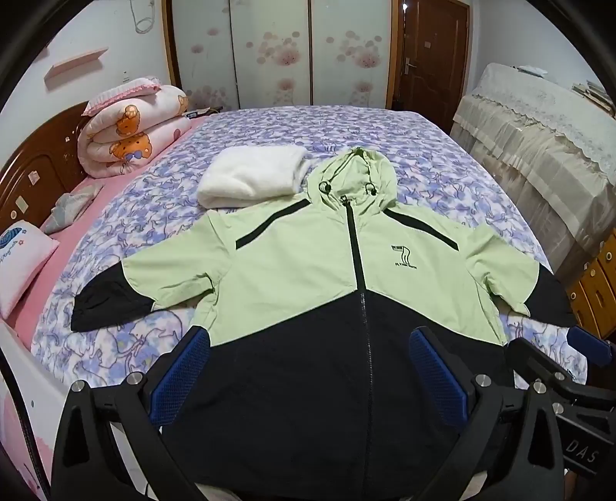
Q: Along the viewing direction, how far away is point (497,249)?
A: About 405 mm.
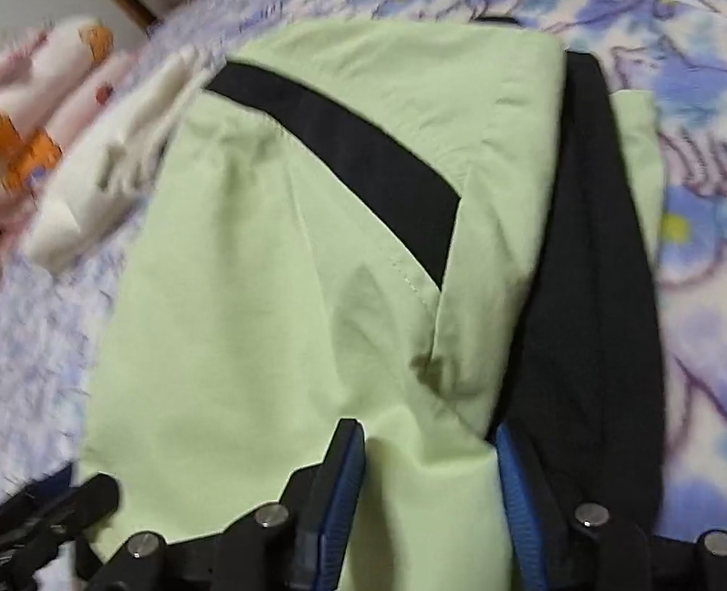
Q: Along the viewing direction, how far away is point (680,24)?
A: About 155 mm.
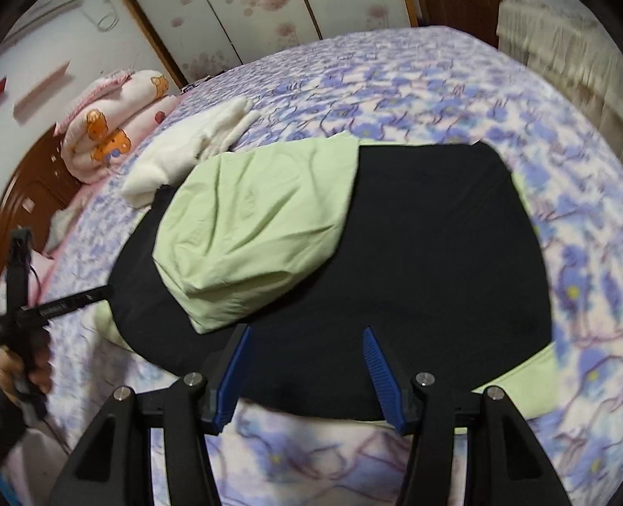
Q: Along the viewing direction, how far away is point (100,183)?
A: About 899 mm.
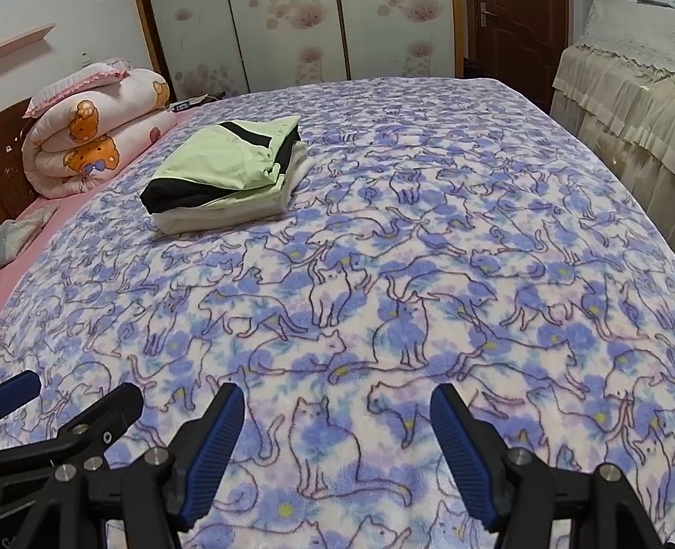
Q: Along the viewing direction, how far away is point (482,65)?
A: About 2140 mm.
